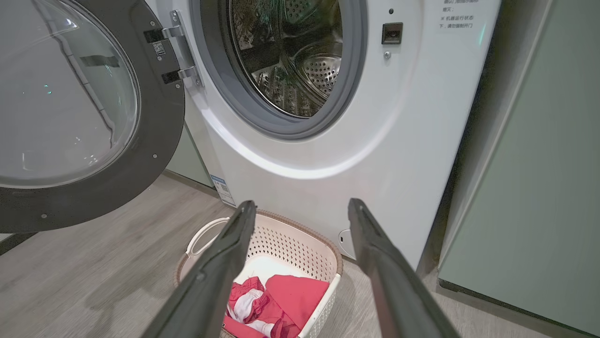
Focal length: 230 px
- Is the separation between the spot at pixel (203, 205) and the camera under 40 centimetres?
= No
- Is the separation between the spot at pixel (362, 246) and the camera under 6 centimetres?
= No
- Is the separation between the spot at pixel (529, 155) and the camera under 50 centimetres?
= Yes
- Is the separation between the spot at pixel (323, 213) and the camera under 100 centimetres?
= Yes
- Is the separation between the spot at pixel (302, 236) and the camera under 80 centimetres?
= Yes
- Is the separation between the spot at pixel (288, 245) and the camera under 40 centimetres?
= No
